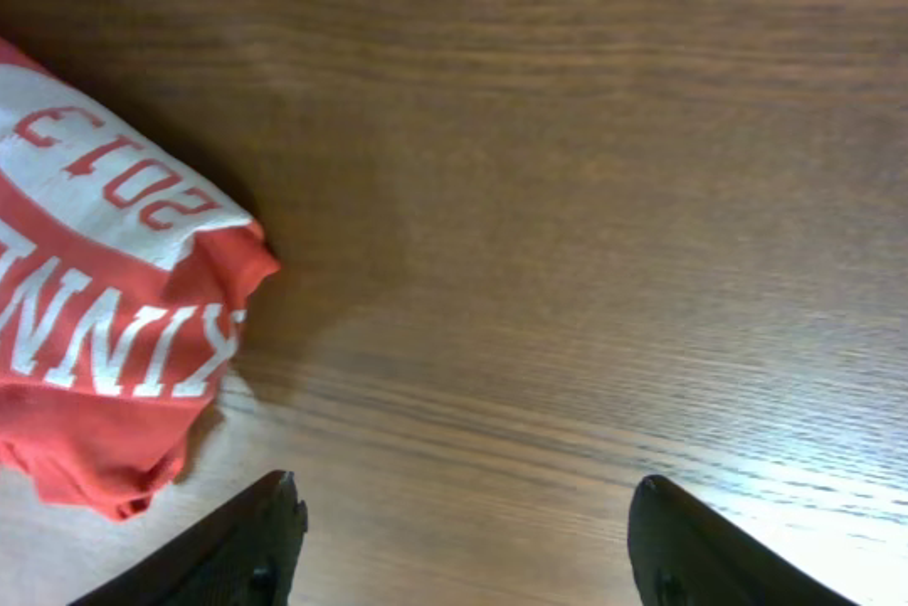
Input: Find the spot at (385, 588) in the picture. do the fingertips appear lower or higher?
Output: Higher
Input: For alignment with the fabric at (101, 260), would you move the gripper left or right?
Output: Left
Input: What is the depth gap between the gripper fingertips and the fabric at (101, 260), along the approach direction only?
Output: 115 millimeters
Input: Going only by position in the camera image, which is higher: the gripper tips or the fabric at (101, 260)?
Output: The fabric at (101, 260)
